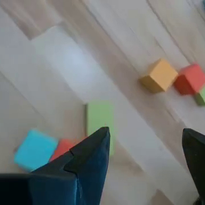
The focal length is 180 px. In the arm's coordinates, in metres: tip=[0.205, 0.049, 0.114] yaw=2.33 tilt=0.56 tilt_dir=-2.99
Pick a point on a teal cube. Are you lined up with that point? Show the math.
Teal cube: pixel (32, 149)
Where the gripper would land: (105, 127)
Gap right in the picture ≈ -0.075 m
Gap up in the picture ≈ -0.018 m
Picture right, in the arm's axes = (cos(yaw), sin(yaw)) = (cos(2.33), sin(2.33)) = (-0.688, 0.725)
Picture up, in the arm's axes = (-sin(yaw), cos(yaw)) = (-0.725, -0.688)
Move = gap right × picture right + gap up × picture up = -0.075 × (-0.688, 0.725) + (-0.018) × (-0.725, -0.688) = (0.065, -0.042) m
New position = tip + move = (0.205, 0.049) + (0.065, -0.042) = (0.270, 0.007) m
Distance to move = √(0.065² + (-0.042)²) = 0.077 m
Lined up (within 0.02 m)? 0.077 ≥ 0.02, so no
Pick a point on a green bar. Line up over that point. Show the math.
Green bar: pixel (99, 120)
Where the gripper would land: (105, 127)
Gap right in the picture ≈ -0.009 m
Gap up in the picture ≈ 0.009 m
Picture right, in the arm's axes = (cos(yaw), sin(yaw)) = (cos(2.33), sin(2.33)) = (-0.688, 0.725)
Picture up, in the arm's axes = (-sin(yaw), cos(yaw)) = (-0.725, -0.688)
Move = gap right × picture right + gap up × picture up = -0.009 × (-0.688, 0.725) + 0.009 × (-0.725, -0.688) = (0.000, -0.013) m
New position = tip + move = (0.205, 0.049) + (0.000, -0.013) = (0.205, 0.036) m
Distance to move = √(0.000² + (-0.013)²) = 0.013 m
Lined up before the move (within 0.02 m)? 0.013 < 0.02, so yes
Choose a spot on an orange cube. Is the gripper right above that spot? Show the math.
Orange cube: pixel (160, 75)
Where the gripper would land: (105, 127)
Gap right in the picture ≈ 0.059 m
Gap up in the picture ≈ 0.062 m
Picture right, in the arm's axes = (cos(yaw), sin(yaw)) = (cos(2.33), sin(2.33)) = (-0.688, 0.725)
Picture up, in the arm's axes = (-sin(yaw), cos(yaw)) = (-0.725, -0.688)
Move = gap right × picture right + gap up × picture up = 0.059 × (-0.688, 0.725) + 0.062 × (-0.725, -0.688) = (-0.086, 0.000) m
New position = tip + move = (0.205, 0.049) + (-0.086, 0.000) = (0.119, 0.049) m
Distance to move = √((-0.086)² + 0.000²) = 0.086 m
Lined up (within 0.02 m)? 0.086 ≥ 0.02, so no
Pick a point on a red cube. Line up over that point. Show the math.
Red cube: pixel (190, 79)
Where the gripper would land: (105, 127)
Gap right in the picture ≈ 0.102 m
Gap up in the picture ≈ 0.061 m
Picture right, in the arm's axes = (cos(yaw), sin(yaw)) = (cos(2.33), sin(2.33)) = (-0.688, 0.725)
Picture up, in the arm's axes = (-sin(yaw), cos(yaw)) = (-0.725, -0.688)
Move = gap right × picture right + gap up × picture up = 0.102 × (-0.688, 0.725) + 0.061 × (-0.725, -0.688) = (-0.114, 0.032) m
New position = tip + move = (0.205, 0.049) + (-0.114, 0.032) = (0.091, 0.081) m
Distance to move = √((-0.114)² + 0.032²) = 0.118 m
Lined up before the move (within 0.02 m)? 0.118 ≥ 0.02, so no
